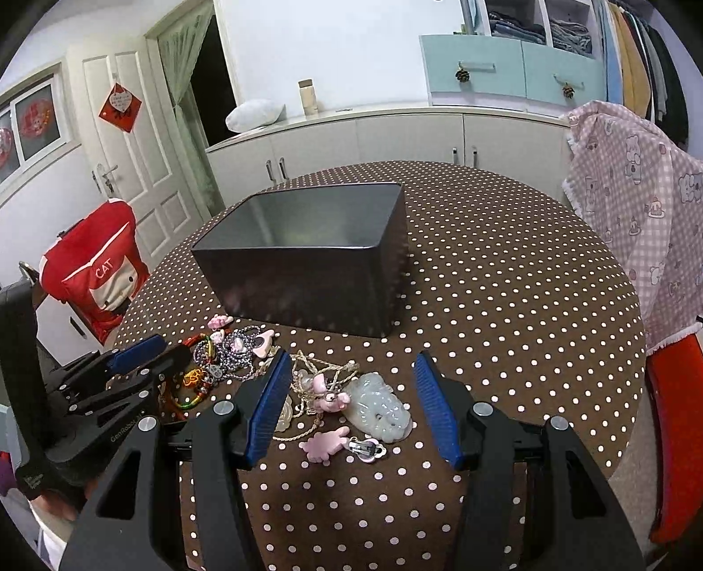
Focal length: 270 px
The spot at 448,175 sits 14.6 inches from the camera.
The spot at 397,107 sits 31.9 inches from the camera.
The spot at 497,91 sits 27.0 inches from the camera.
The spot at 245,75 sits 46.4 inches from the camera.
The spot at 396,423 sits 4.8 inches from the camera.
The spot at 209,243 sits 6.8 inches from the camera.
